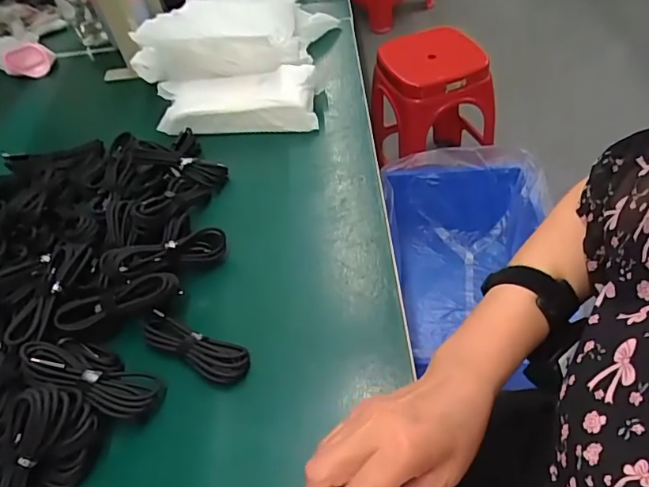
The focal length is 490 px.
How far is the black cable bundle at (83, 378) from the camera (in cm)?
40.9
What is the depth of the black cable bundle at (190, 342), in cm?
44.4
